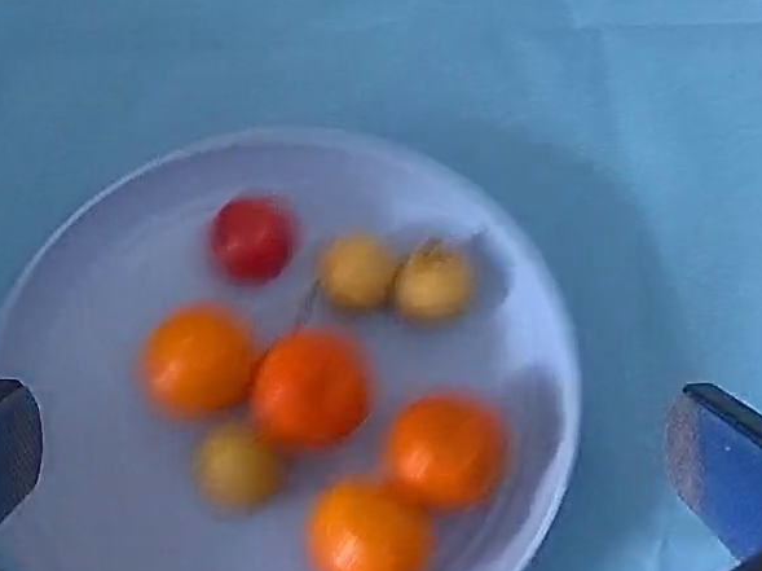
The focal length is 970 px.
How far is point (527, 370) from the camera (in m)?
0.305
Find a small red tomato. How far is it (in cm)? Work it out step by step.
Location: (254, 236)
Endpoints: (253, 196), (253, 284)
Size in the image = 284 − 196 = 88 px
Actual size ≈ 3.0 cm
Distance = focal length × actual size ÷ size in the image = 970 × 3.0 ÷ 88 = 33.1 cm
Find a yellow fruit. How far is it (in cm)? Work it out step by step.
Location: (434, 289)
Endpoints: (417, 322), (454, 248)
Size in the image = √((454 − 417)² + (322 − 248)²) = 83 px
Actual size ≈ 2.7 cm
Distance = focal length × actual size ÷ size in the image = 970 × 2.7 ÷ 83 = 31.6 cm
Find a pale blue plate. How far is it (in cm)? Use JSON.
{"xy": [117, 540], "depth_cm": 28.3}
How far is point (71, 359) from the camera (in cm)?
31.5
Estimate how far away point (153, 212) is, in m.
0.340
